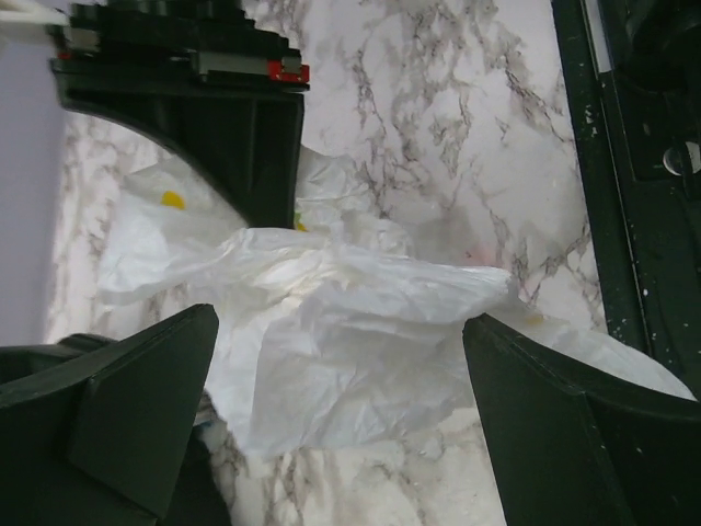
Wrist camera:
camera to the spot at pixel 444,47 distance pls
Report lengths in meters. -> 0.462m
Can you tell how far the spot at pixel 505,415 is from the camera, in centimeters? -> 11.1cm
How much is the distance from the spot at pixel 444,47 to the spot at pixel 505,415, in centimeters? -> 45.2cm
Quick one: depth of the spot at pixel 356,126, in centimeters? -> 48.4cm
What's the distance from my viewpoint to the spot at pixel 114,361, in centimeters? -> 9.2cm
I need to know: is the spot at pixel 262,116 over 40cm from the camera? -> no
